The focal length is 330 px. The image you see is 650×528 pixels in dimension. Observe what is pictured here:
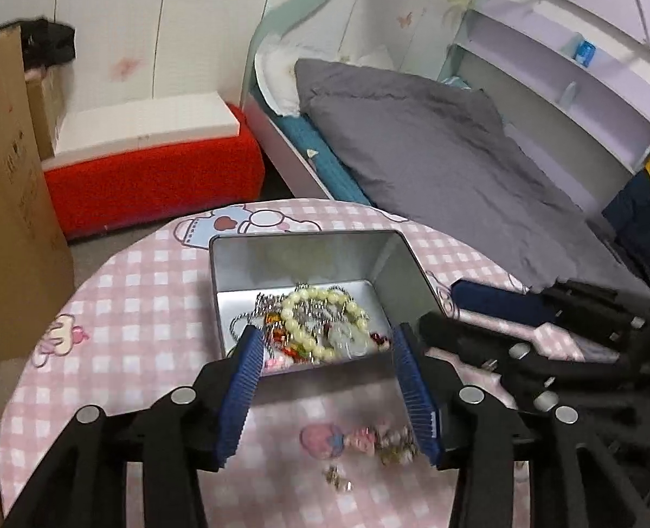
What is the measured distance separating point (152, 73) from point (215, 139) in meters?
0.403

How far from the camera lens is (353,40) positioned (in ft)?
4.127

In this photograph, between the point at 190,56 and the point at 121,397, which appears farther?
the point at 190,56

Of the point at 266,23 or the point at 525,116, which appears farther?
the point at 525,116

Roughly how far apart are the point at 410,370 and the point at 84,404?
8.10 inches

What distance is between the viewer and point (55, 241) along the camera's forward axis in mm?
737

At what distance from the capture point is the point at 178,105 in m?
1.035

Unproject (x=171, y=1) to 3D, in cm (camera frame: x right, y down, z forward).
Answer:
(-52.7, -88.1, 78.7)

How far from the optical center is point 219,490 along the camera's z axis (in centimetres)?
16.1

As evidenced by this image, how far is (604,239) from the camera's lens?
102.6cm

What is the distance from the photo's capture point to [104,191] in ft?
2.847

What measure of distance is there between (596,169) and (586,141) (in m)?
0.133

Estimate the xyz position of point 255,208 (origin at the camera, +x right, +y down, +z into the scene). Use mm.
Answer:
(-68, -53, 320)

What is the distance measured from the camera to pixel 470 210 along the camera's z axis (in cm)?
82.8

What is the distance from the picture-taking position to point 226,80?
115.6 centimetres

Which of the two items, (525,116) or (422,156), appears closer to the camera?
(422,156)

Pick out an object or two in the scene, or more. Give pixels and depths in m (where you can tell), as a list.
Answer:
- grey duvet (434, 158): 0.955 m
- pink checked cloth (136, 320): 0.216 m
- open metal tin (304, 261): 0.247 m
- pale bead bracelet (326, 315)
- white slab (149, 123): 0.919 m

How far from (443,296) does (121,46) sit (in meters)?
1.237
